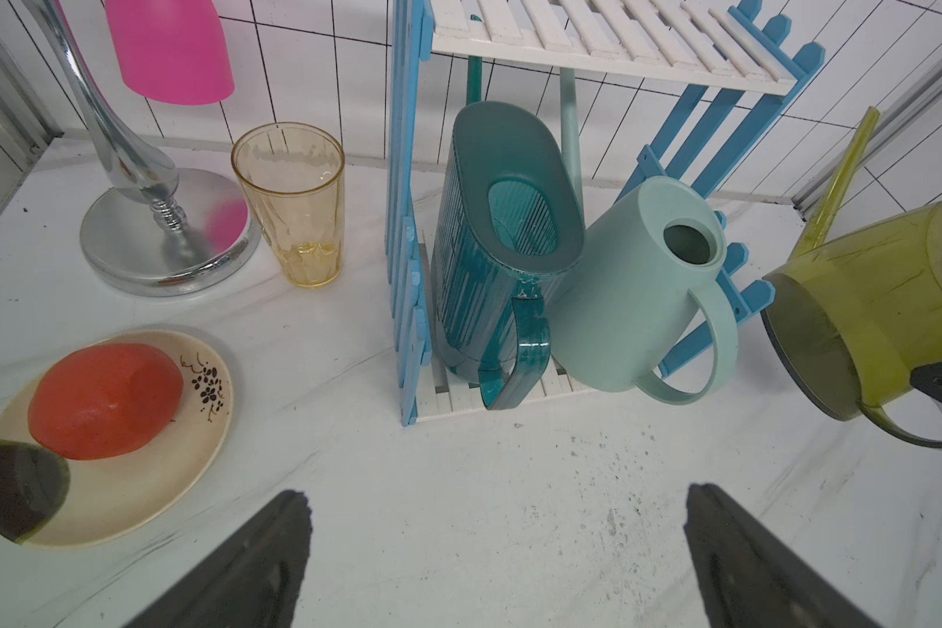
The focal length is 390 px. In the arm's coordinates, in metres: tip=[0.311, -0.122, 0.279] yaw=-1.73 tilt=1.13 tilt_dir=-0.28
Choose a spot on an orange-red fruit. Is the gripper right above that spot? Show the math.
Orange-red fruit: pixel (107, 396)
Going straight down, the gripper lands at: (392, 562)
Error right in the picture ≈ -0.206 m
Error up in the picture ≈ 0.081 m
Picture right, in the arm's axes = (cos(yaw), sin(yaw)) = (cos(-1.73), sin(-1.73)) = (-0.159, -0.987)
Picture up, in the arm's axes = (-sin(yaw), cos(yaw)) = (0.987, -0.159)
Move = error right · picture right + error up · picture up = -0.206 · (-0.159, -0.987) + 0.081 · (0.987, -0.159) = (0.113, 0.190) m
Goal = tip + move = (0.311, -0.122) + (0.113, 0.190) = (0.424, 0.068) m
Length of the move = √(0.113² + 0.190²) = 0.221 m
Lined up (within 0.02 m)? 0.221 ≥ 0.02, so no
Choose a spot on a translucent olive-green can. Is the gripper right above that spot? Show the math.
Translucent olive-green can: pixel (873, 305)
Going straight down, the gripper lands at: (392, 562)
Error right in the picture ≈ 0.355 m
Error up in the picture ≈ 0.161 m
Picture right, in the arm's axes = (cos(yaw), sin(yaw)) = (cos(-1.73), sin(-1.73)) = (-0.159, -0.987)
Picture up, in the arm's axes = (-sin(yaw), cos(yaw)) = (0.987, -0.159)
Move = error right · picture right + error up · picture up = 0.355 · (-0.159, -0.987) + 0.161 · (0.987, -0.159) = (0.102, -0.376) m
Goal = tip + move = (0.311, -0.122) + (0.102, -0.376) = (0.413, -0.498) m
Length of the move = √(0.102² + (-0.376)²) = 0.390 m
Lined up (within 0.02 m)? 0.390 ≥ 0.02, so no
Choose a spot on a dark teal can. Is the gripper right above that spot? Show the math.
Dark teal can: pixel (486, 246)
Going straight down, the gripper lands at: (392, 562)
Error right in the picture ≈ 0.022 m
Error up in the picture ≈ 0.141 m
Picture right, in the arm's axes = (cos(yaw), sin(yaw)) = (cos(-1.73), sin(-1.73)) = (-0.159, -0.987)
Picture up, in the arm's axes = (-sin(yaw), cos(yaw)) = (0.987, -0.159)
Move = error right · picture right + error up · picture up = 0.022 · (-0.159, -0.987) + 0.141 · (0.987, -0.159) = (0.136, -0.044) m
Goal = tip + move = (0.311, -0.122) + (0.136, -0.044) = (0.447, -0.166) m
Length of the move = √(0.136² + (-0.044)²) = 0.143 m
Lined up (within 0.02 m)? 0.143 ≥ 0.02, so no
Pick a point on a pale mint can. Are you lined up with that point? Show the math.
Pale mint can: pixel (625, 305)
Going straight down, the gripper lands at: (392, 562)
Error right in the picture ≈ 0.158 m
Error up in the picture ≈ 0.162 m
Picture right, in the arm's axes = (cos(yaw), sin(yaw)) = (cos(-1.73), sin(-1.73)) = (-0.159, -0.987)
Picture up, in the arm's axes = (-sin(yaw), cos(yaw)) = (0.987, -0.159)
Move = error right · picture right + error up · picture up = 0.158 · (-0.159, -0.987) + 0.162 · (0.987, -0.159) = (0.135, -0.182) m
Goal = tip + move = (0.311, -0.122) + (0.135, -0.182) = (0.446, -0.304) m
Length of the move = √(0.135² + (-0.182)²) = 0.227 m
Lined up (within 0.02 m)? 0.227 ≥ 0.02, so no
